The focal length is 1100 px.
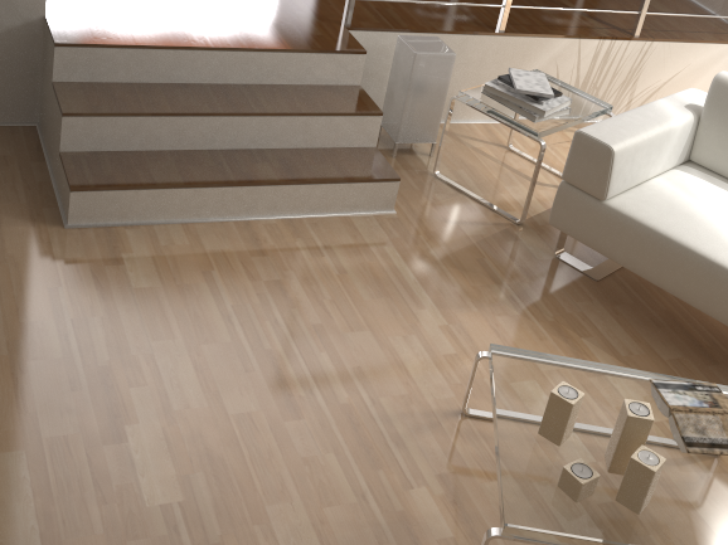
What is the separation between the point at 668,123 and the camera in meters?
3.96

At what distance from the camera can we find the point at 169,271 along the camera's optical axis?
363 centimetres

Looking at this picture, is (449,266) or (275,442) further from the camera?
(449,266)

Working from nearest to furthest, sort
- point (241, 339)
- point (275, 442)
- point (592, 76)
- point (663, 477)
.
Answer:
point (663, 477)
point (275, 442)
point (241, 339)
point (592, 76)

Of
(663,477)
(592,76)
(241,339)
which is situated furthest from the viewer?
(592,76)

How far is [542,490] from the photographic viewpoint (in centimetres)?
271

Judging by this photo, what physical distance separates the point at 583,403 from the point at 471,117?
90.5 inches

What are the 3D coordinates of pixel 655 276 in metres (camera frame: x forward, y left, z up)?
(3.71, -0.98, -0.01)

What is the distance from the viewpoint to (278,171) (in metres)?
4.01

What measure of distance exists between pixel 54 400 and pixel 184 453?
15.3 inches

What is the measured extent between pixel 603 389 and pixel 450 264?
1.02 meters

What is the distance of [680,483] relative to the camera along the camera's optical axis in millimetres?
2812

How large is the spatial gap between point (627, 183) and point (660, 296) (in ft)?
1.59

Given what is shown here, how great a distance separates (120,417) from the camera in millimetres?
3028

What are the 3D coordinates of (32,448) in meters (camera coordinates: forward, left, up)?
(2.88, 0.83, -0.43)

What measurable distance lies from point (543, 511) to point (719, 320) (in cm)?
128

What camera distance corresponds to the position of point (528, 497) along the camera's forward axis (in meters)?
2.67

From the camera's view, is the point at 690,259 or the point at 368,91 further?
the point at 368,91

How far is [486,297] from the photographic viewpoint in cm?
384

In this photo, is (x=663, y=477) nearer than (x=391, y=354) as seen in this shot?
Yes

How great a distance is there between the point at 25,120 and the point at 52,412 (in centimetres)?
166

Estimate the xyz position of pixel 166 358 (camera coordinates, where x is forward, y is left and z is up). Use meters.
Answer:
(3.26, 0.57, -0.24)

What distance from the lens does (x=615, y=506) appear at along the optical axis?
106 inches
